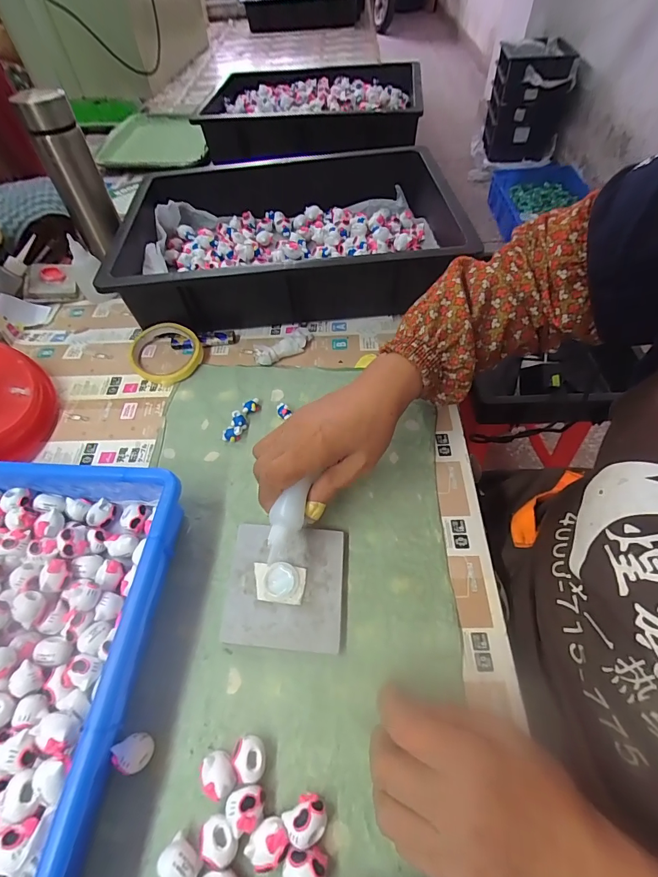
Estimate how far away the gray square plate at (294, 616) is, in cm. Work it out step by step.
Edge pixels: (266, 525), (266, 648)
Real span ≈ 10.6 cm
Apparent span = 648 − 525 = 123 px
Focal length ≈ 390 px
Distance from the camera = focal length × real span / apparent span = 390 × 10.6 / 123 = 33.6 cm
